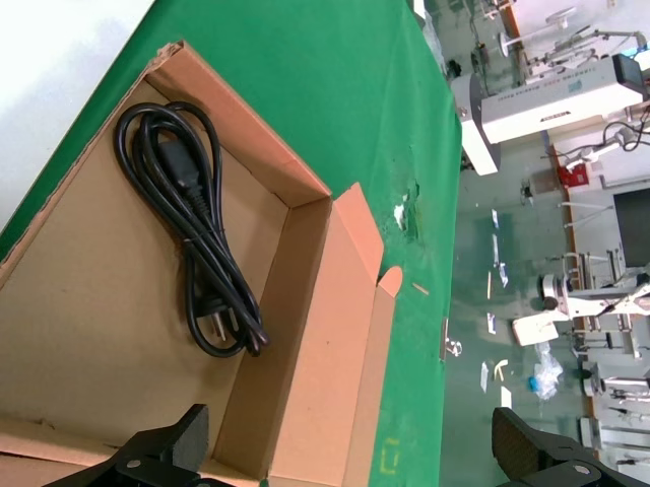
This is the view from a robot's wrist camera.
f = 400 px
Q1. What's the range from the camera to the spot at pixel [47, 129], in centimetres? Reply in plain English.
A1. By my estimate, the spot at pixel [47, 129] is 23.1 cm from the camera.

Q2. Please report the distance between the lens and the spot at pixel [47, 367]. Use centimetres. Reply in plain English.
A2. The spot at pixel [47, 367] lies at roughly 21.7 cm from the camera.

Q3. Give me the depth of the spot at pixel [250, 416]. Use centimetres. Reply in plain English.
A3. From the lens, the spot at pixel [250, 416] is about 29.3 cm away.

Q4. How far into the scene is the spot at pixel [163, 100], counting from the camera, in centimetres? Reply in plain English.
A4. Seen from the camera, the spot at pixel [163, 100] lies at a depth of 29.6 cm.

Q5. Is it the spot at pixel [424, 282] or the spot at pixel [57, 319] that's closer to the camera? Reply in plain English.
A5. Measured from the camera, the closer of the spot at pixel [424, 282] and the spot at pixel [57, 319] is the spot at pixel [57, 319].

